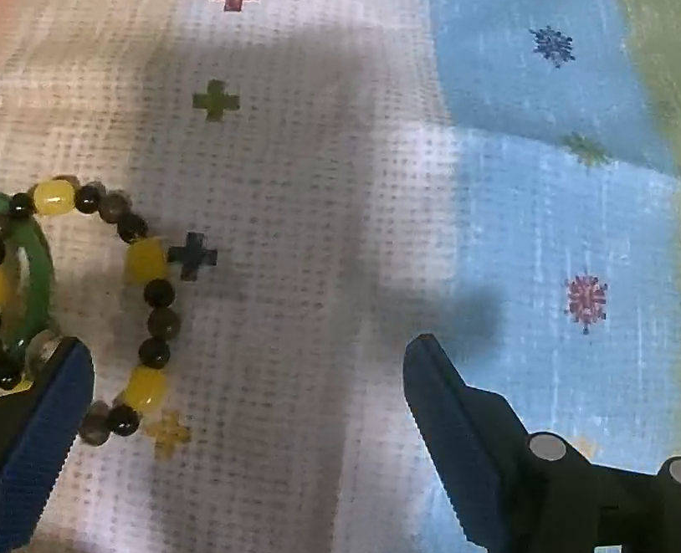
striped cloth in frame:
Yes
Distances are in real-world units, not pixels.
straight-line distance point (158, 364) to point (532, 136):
16 centimetres
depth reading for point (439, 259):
17 centimetres
